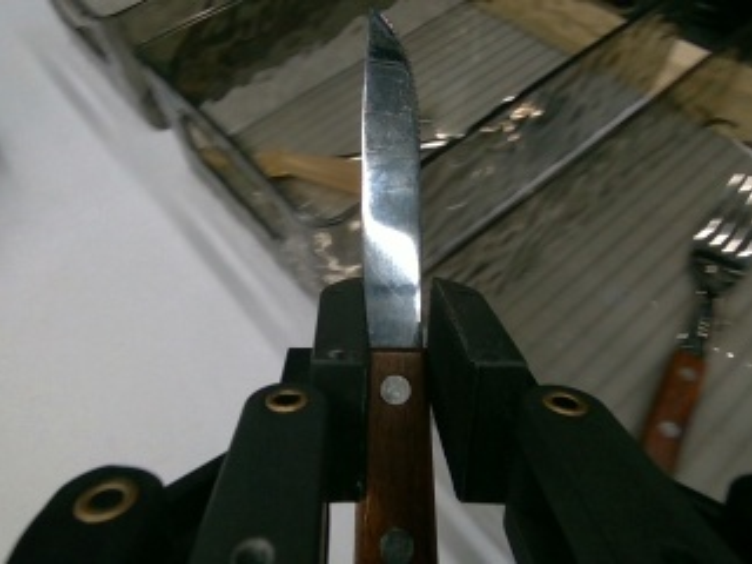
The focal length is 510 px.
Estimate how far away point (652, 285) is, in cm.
24.1
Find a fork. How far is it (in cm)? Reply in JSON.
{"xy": [727, 238], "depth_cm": 25.1}
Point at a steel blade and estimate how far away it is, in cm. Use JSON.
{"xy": [391, 210], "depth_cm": 10.1}
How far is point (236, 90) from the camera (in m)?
0.33
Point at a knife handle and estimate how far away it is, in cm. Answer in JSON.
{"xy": [395, 511], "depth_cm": 7.5}
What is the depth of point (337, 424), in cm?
7.5
